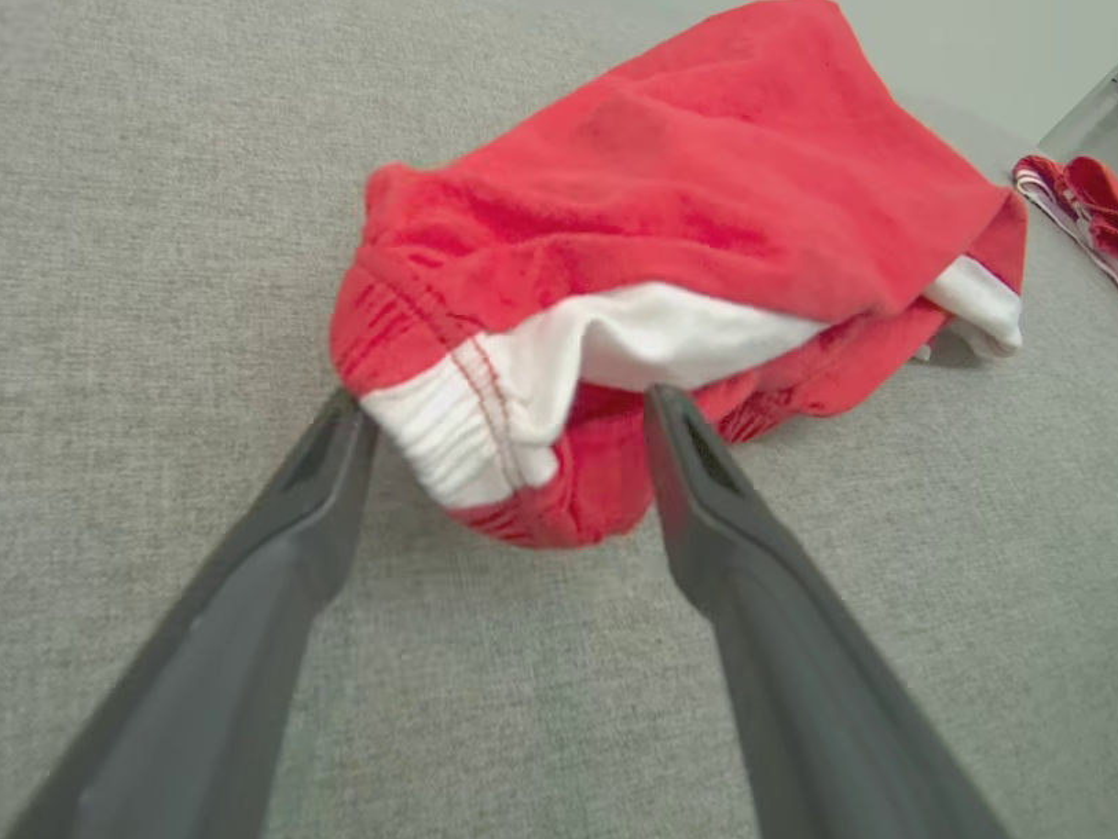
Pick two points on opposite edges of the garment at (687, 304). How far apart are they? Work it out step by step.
True span ≈ 11.1 cm
Opposite edges: (586, 84), (750, 438)
Span in the image = sqrt((750 - 586)^2 + (438 - 84)^2) = 390 px
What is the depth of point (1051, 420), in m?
0.26
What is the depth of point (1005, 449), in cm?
23.6
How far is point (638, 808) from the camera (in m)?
0.13
